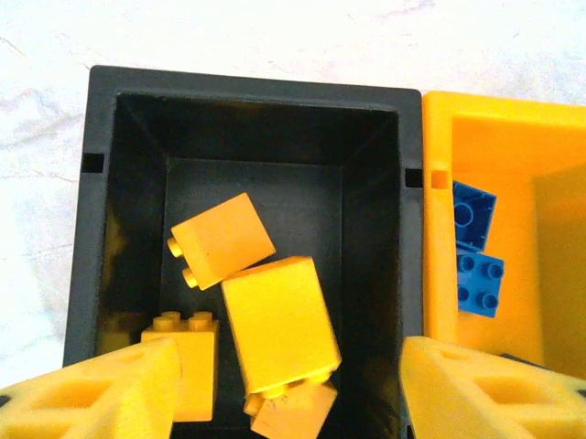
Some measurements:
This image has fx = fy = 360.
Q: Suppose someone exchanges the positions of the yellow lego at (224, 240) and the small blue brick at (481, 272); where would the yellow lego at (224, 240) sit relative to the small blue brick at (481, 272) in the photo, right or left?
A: right
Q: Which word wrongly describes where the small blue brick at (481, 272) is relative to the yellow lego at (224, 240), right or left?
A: left
